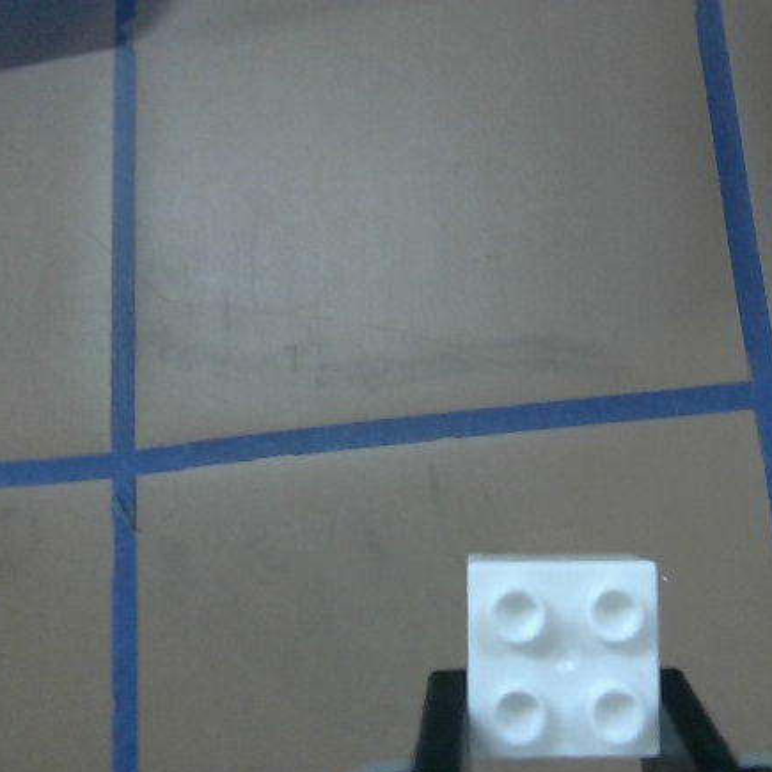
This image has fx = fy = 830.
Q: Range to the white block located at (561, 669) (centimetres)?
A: 13.6 centimetres
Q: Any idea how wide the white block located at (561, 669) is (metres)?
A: 0.031 metres
